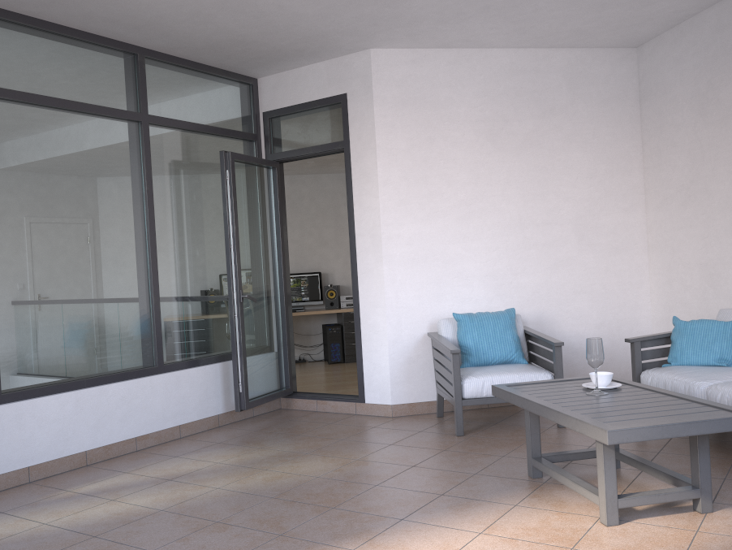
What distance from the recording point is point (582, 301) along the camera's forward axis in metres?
5.99

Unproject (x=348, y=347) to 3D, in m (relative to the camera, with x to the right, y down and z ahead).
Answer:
(-0.24, 1.00, 9.91)

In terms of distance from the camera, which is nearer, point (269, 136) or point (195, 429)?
point (195, 429)

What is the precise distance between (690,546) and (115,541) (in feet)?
8.11

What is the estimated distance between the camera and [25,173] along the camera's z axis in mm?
4494

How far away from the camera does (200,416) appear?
5.53 m

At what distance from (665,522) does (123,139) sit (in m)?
4.16

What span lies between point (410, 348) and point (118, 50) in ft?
10.2

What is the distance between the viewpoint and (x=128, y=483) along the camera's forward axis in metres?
4.21

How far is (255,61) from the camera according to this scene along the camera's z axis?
5.79m

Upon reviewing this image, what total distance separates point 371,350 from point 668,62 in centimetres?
326

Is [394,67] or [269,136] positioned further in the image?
[269,136]

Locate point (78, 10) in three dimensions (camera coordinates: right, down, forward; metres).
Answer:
(-1.81, -1.66, 4.51)

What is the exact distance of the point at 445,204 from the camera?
5761mm

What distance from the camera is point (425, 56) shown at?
226 inches

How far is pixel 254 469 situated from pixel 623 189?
150 inches

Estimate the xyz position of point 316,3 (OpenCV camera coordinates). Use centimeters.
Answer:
(-32, -175, 464)

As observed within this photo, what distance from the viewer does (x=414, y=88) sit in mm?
5719

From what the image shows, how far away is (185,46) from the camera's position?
5322 mm

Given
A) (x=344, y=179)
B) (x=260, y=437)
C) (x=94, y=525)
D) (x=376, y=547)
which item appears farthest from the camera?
(x=344, y=179)

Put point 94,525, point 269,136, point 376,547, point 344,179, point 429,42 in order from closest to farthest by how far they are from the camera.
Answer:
1. point 376,547
2. point 94,525
3. point 429,42
4. point 269,136
5. point 344,179

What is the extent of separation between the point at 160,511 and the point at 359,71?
3.63 m
